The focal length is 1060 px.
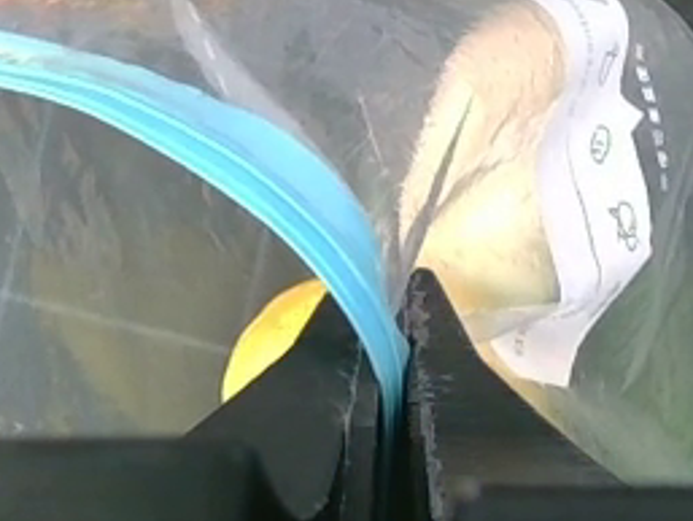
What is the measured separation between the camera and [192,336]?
0.39m

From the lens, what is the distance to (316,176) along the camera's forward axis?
12.2cm

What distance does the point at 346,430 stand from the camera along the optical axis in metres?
0.09

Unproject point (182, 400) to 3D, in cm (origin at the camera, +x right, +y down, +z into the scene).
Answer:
(-5.9, 5.0, 39.1)

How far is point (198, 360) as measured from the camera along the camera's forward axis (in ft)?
1.28

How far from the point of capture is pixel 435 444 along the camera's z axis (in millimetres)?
84

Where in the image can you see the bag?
(672, 201)

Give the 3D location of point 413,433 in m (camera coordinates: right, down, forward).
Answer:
(0.006, 0.014, 0.090)

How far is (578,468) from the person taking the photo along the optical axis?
0.08 metres

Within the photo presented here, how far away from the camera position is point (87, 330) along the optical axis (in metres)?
0.40

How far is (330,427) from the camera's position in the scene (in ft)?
0.29
